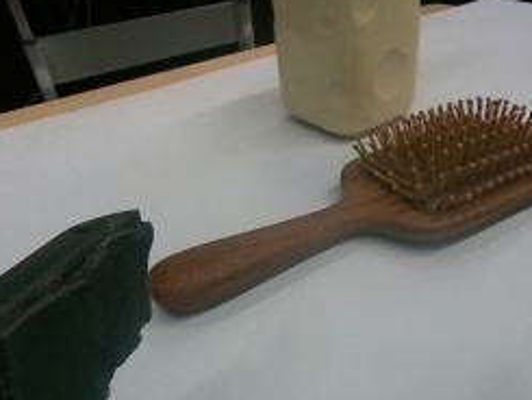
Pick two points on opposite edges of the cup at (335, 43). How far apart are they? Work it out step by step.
True size ≈ 9.8 cm
Edge pixels: (276, 43), (418, 43)
Apparent size = 418 - 276 = 142 px
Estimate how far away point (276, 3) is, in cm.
31.6
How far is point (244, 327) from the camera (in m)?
0.199
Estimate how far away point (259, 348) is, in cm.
19.0
